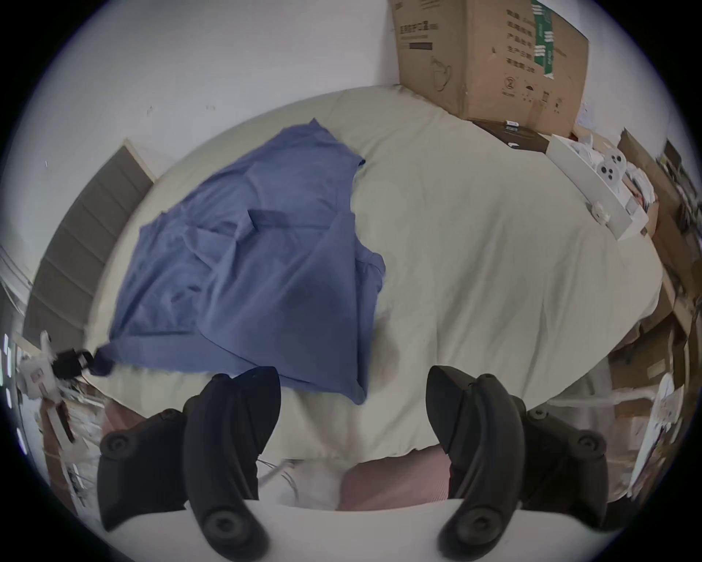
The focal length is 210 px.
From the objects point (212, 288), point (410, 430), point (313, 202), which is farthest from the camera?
point (313, 202)

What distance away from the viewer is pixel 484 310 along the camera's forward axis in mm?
174

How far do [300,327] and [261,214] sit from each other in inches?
7.08

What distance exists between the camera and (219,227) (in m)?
0.287

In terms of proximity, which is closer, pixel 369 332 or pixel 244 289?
pixel 369 332

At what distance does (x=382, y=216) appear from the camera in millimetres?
248

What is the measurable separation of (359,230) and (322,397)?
0.186 metres

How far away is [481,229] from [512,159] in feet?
0.808

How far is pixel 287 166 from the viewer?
1.086 feet

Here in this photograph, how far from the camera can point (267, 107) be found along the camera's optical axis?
721 mm

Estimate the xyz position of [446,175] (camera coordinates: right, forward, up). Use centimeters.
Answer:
(14.7, 27.1, 16.3)

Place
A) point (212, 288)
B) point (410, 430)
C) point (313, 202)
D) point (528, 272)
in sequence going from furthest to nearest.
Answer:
point (313, 202) > point (212, 288) > point (528, 272) > point (410, 430)

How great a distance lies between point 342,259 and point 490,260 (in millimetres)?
165

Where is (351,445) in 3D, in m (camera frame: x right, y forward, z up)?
(0.001, 0.142, -0.141)

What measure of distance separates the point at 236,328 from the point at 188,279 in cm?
14.0

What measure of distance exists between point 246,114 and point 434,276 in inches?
44.99

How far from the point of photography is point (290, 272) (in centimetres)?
22.2

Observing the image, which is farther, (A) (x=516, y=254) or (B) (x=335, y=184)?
(B) (x=335, y=184)

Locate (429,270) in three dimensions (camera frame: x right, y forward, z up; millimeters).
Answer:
(81, 204, 11)

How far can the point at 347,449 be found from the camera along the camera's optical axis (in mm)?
141

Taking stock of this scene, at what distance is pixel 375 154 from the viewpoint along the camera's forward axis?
0.323 meters

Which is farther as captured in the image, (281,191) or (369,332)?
(281,191)

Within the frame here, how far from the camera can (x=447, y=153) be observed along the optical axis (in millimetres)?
301
